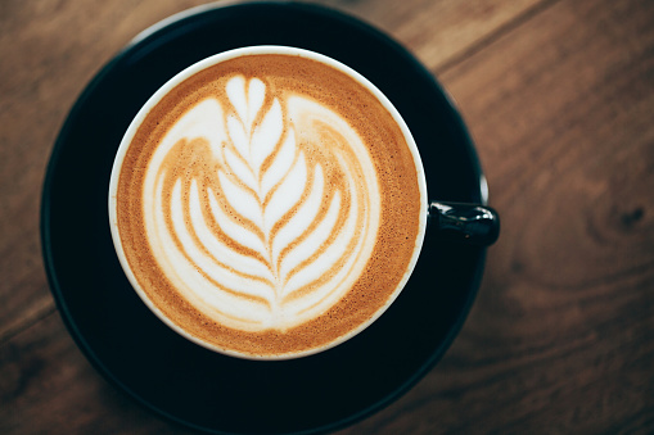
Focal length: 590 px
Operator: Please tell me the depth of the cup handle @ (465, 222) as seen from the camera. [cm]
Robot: Around 18.6 cm.
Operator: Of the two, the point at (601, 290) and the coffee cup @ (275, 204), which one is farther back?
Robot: The point at (601, 290).
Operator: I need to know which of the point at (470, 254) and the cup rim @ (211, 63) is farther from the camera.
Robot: The point at (470, 254).
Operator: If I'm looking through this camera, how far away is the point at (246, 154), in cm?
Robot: Around 18.8 cm.
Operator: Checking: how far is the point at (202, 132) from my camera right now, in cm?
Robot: Around 18.7 cm.
